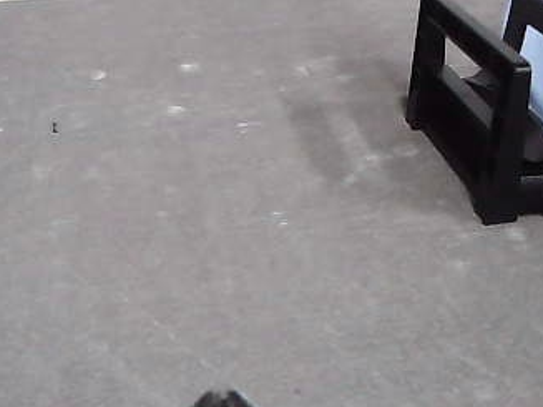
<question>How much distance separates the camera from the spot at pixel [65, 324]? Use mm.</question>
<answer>roughly 303 millimeters</answer>
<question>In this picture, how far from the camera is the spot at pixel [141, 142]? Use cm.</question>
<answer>roughly 44.1 centimeters</answer>
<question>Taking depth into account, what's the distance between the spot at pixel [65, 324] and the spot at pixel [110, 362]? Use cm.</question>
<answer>roughly 3.2 centimeters</answer>
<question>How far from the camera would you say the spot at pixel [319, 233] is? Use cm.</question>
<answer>roughly 36.2 centimeters</answer>
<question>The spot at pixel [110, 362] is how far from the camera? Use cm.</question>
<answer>roughly 28.5 centimeters</answer>
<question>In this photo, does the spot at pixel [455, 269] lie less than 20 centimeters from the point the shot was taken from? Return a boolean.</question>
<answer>false</answer>
